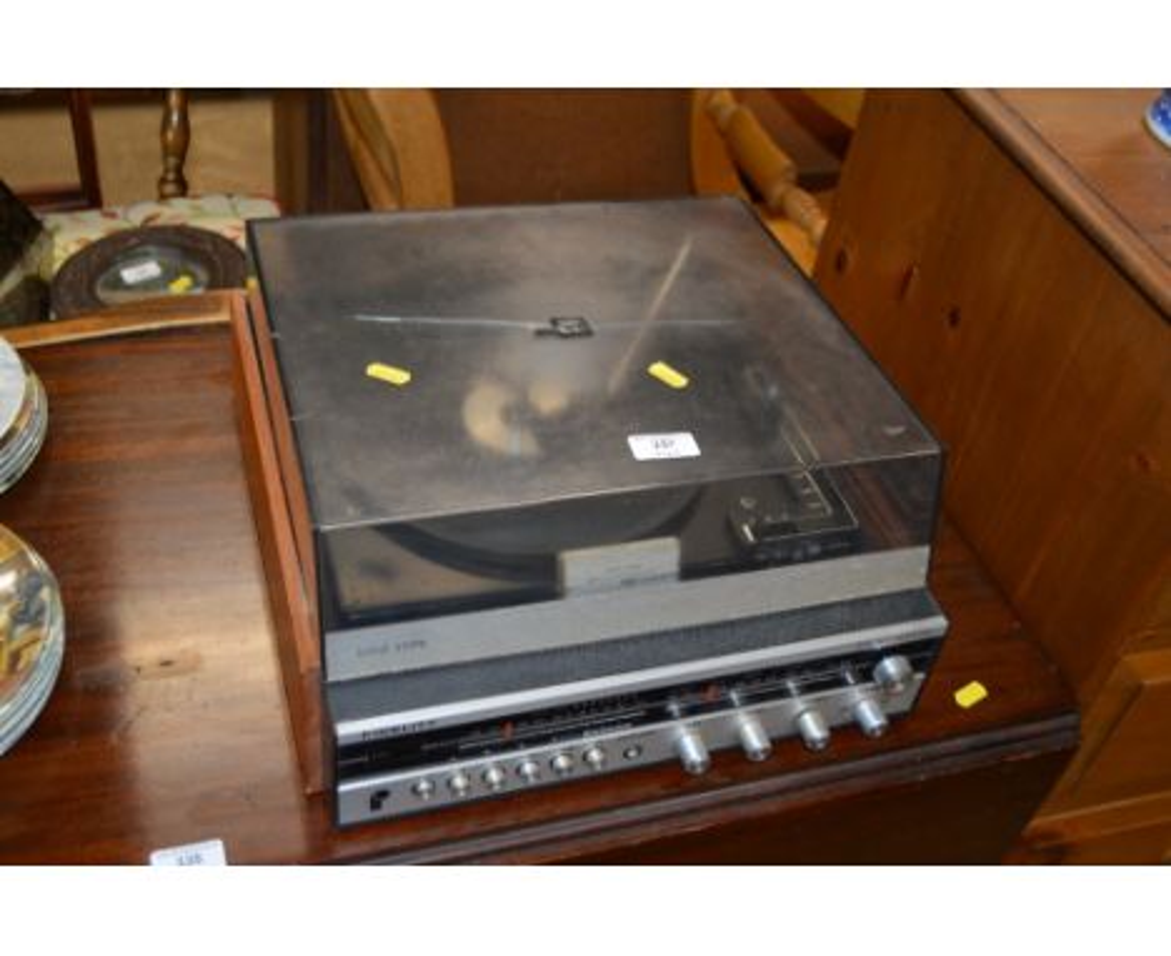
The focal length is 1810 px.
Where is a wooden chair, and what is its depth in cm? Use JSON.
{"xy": [569, 151], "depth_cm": 192.9}
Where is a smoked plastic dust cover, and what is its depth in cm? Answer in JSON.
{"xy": [571, 404], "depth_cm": 108.1}
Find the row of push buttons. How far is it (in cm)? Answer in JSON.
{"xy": [521, 772], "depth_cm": 106.8}
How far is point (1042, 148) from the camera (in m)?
1.188
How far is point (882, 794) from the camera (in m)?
1.138
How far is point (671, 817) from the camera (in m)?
1.097
